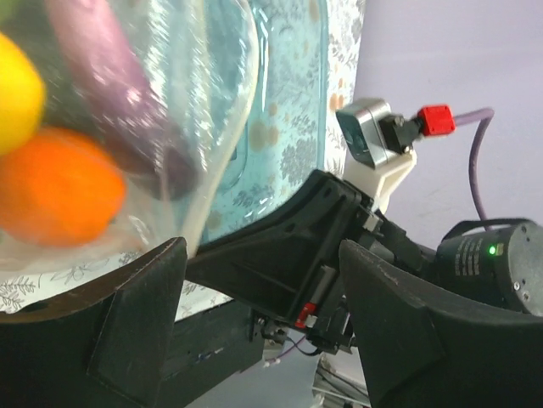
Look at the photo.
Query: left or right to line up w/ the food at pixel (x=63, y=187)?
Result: Left.
